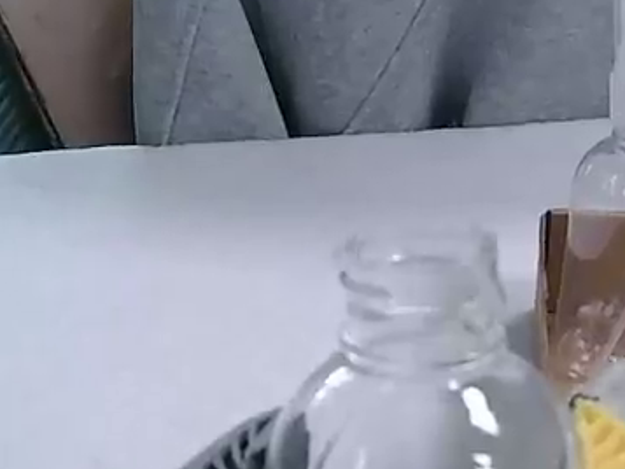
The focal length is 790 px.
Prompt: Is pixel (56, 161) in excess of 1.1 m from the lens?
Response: no

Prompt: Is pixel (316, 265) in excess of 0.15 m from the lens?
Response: yes

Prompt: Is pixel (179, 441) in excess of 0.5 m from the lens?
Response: no

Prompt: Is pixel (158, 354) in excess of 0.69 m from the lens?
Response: no

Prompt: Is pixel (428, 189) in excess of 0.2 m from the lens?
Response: yes

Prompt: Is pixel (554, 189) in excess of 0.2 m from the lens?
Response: yes

